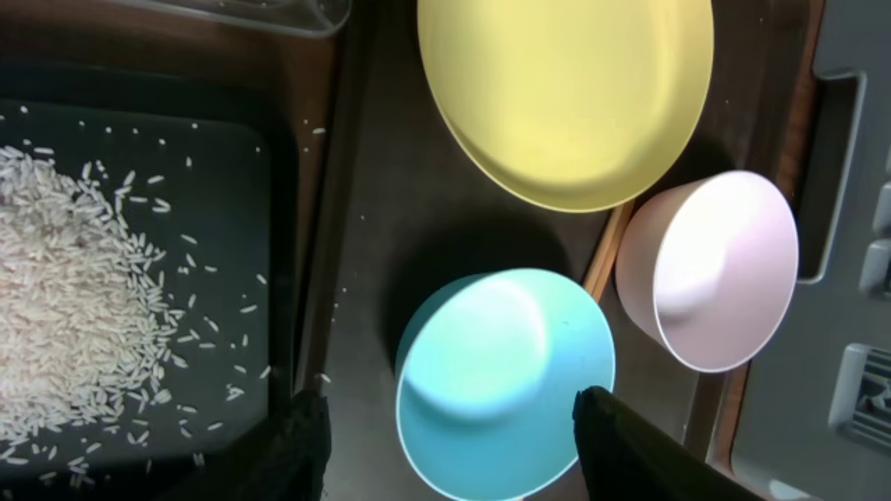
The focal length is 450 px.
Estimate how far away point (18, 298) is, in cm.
17.2
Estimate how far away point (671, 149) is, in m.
0.268
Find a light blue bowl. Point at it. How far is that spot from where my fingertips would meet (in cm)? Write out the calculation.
Where the fingertips would meet: pixel (445, 411), depth ≈ 9.5 cm
Light blue bowl: pixel (506, 347), depth ≈ 26.7 cm
Forward = object depth − fingertip depth = 26.7 − 9.5 = 17.2 cm
Right of the fingertips ≈ 3.4 cm
Down from the fingertips ≈ 2.2 cm
Distance = √(forward² + right² + down²) = √(17.2² + 3.4² + 2.2²) = 17.7 cm
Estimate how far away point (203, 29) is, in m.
0.193
